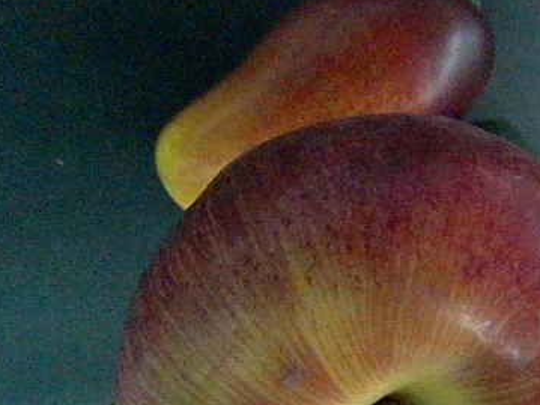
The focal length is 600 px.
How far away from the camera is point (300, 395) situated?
0.209 feet

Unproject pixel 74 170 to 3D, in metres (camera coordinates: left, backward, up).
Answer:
(0.074, -0.239, 0.011)

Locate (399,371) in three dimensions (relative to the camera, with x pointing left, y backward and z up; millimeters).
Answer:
(-15, -65, -19)

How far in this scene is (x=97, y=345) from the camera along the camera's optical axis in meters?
0.23

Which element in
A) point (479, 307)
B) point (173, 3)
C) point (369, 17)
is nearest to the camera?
point (479, 307)

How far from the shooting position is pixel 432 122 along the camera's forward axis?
0.07 meters

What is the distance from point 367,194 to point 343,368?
0.75 inches

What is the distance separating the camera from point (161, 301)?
70 mm

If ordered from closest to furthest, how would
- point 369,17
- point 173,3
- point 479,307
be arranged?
point 479,307
point 369,17
point 173,3

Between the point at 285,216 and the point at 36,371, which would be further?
the point at 36,371

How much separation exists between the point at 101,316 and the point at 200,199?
0.562 ft

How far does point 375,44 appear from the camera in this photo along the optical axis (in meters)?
0.21

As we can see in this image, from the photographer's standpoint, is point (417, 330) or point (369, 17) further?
point (369, 17)

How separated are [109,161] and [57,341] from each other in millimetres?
71

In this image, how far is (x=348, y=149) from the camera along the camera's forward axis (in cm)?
6.9

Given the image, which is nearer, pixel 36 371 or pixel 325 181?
pixel 325 181

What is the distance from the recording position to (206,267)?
0.221ft

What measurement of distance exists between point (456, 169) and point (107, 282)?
190 millimetres

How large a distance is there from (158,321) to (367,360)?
0.03 meters

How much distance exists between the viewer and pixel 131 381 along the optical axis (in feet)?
0.24

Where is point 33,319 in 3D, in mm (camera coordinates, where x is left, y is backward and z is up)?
(88, -231, -45)

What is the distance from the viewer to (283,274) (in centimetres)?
6.4
